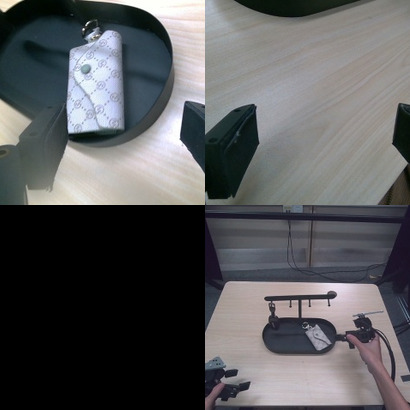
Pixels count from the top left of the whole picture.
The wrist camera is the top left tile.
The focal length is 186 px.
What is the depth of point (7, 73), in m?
0.284
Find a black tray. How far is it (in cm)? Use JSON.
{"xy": [158, 102], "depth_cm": 15.6}
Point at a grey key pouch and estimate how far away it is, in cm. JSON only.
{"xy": [97, 85], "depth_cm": 18.4}
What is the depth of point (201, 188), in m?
0.142
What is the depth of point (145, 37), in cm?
20.6
